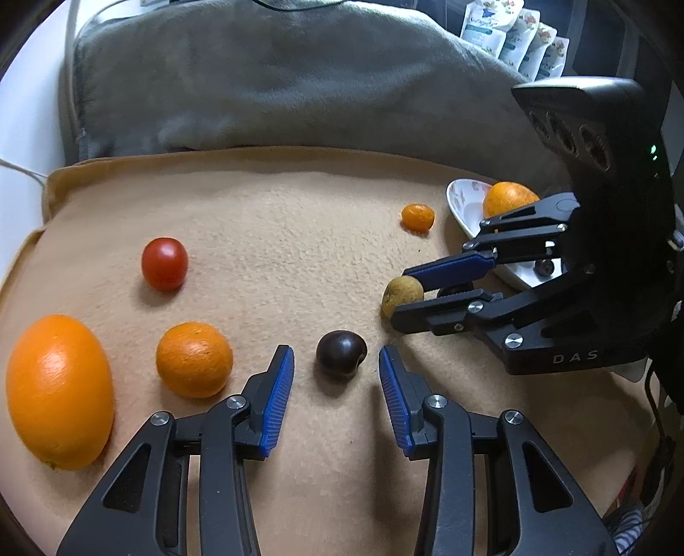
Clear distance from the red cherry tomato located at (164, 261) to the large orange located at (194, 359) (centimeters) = 3.9
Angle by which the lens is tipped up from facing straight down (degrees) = 41
